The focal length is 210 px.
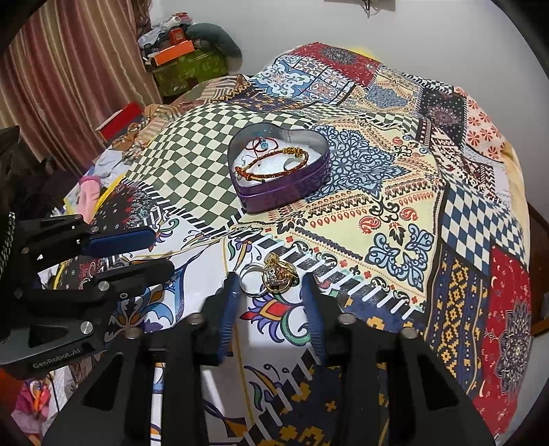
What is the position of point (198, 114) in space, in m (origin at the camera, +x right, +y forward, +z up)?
(-0.106, 0.283, 0.173)

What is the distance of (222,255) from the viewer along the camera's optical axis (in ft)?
0.47

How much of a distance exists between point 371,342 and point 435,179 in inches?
6.90

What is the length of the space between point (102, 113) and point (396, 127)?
187.8cm

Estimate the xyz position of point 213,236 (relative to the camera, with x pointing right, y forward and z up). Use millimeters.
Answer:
(-46, 177, -8)

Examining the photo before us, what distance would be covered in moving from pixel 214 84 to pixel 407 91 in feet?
2.91

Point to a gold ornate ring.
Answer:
[279,274]

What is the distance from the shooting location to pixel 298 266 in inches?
5.19

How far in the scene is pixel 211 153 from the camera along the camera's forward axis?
25.1 centimetres

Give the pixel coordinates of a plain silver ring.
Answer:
(252, 280)

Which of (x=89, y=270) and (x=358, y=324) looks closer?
(x=358, y=324)

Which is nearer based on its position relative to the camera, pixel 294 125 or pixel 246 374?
pixel 246 374

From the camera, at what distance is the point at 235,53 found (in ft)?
3.99

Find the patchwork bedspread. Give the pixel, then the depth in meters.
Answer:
[412, 220], 0.140 meters

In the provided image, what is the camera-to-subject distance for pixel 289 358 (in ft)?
0.32

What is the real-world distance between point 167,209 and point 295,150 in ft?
0.49

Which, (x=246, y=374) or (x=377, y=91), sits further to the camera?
(x=377, y=91)

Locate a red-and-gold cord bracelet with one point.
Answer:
[275,164]

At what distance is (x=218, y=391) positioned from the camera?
8.4 centimetres

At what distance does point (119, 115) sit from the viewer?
0.83 m

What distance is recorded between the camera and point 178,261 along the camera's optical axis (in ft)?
0.49
